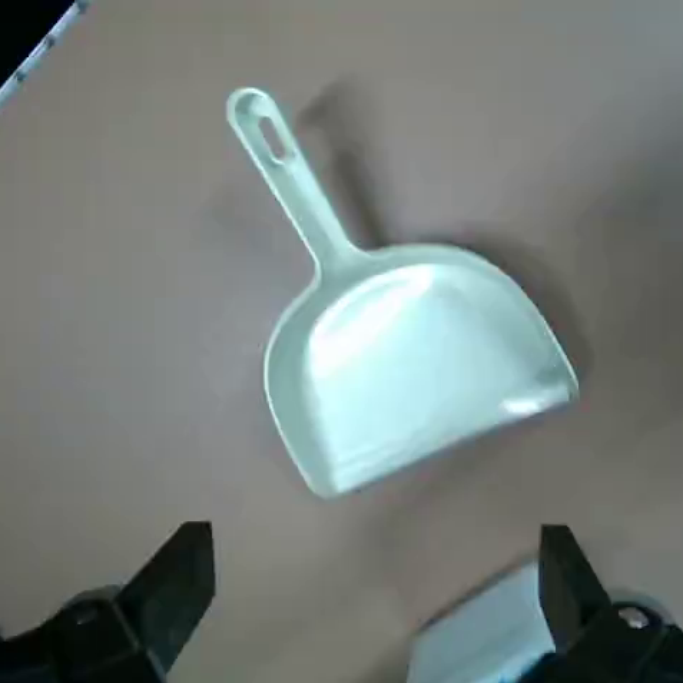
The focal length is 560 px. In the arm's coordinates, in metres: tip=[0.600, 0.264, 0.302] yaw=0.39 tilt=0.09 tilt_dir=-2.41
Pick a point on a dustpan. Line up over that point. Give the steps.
Dustpan: at (407, 358)
Spot straight below the gripper: (436, 355)
Error right in the image ≈ -0.024 m
Error up in the image ≈ -0.003 m
Image right, in the arm's axes = (cos(yaw), sin(yaw)) = (cos(0.39), sin(0.39)) = (0.925, 0.380)
Image up, in the arm's axes = (-sin(yaw), cos(yaw)) = (-0.380, 0.925)
Move = error right × image right + error up × image up = -0.024 × (0.925, 0.380) + (-0.003) × (-0.380, 0.925) = (-0.021, -0.012) m
New position = tip + move = (0.600, 0.264) + (-0.021, -0.012) = (0.579, 0.252) m
Distance to move = √((-0.021)² + (-0.012)²) = 0.024 m
Lined up already (within 0.02 m)? 0.024 ≥ 0.02, so no
